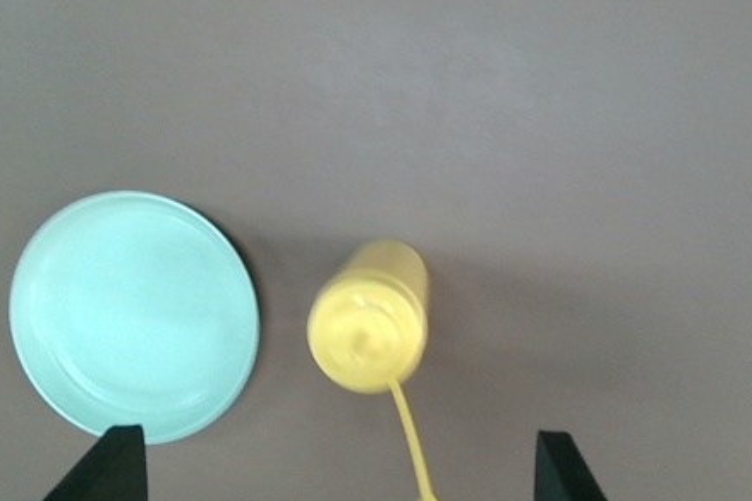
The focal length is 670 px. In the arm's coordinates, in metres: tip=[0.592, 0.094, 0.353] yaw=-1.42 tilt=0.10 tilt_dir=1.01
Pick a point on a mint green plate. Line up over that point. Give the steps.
Mint green plate: pixel (133, 304)
Spot straight below the gripper: (395, 300)
Offset right in the picture: about -0.221 m
Offset up in the picture: about -0.034 m
Picture right, in the arm's axes = (cos(yaw), sin(yaw)) = (cos(-1.42), sin(-1.42)) = (0.150, -0.989)
Picture up, in the arm's axes = (-sin(yaw), cos(yaw)) = (0.989, 0.150)
Move = offset right * picture right + offset up * picture up = -0.221 * (0.150, -0.989) + (-0.034) * (0.989, 0.150) = (-0.067, 0.213) m
Target = tip + move = (0.592, 0.094) + (-0.067, 0.213) = (0.525, 0.307) m
Length of the move = sqrt((-0.067)^2 + 0.213^2) = 0.223 m
Already lined up (within 0.02 m)? 0.223 >= 0.02, so no
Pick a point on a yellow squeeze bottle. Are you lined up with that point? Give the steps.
Yellow squeeze bottle: pixel (369, 321)
Spot straight below the gripper: (395, 300)
Offset right in the picture: about -0.014 m
Offset up in the picture: about -0.010 m
Picture right, in the arm's axes = (cos(yaw), sin(yaw)) = (cos(-1.42), sin(-1.42)) = (0.150, -0.989)
Picture up, in the arm's axes = (-sin(yaw), cos(yaw)) = (0.989, 0.150)
Move = offset right * picture right + offset up * picture up = -0.014 * (0.150, -0.989) + (-0.010) * (0.989, 0.150) = (-0.012, 0.012) m
Target = tip + move = (0.592, 0.094) + (-0.012, 0.012) = (0.580, 0.106) m
Length of the move = sqrt((-0.012)^2 + 0.012^2) = 0.017 m
Lined up (within 0.02 m)? 0.017 < 0.02, so yes
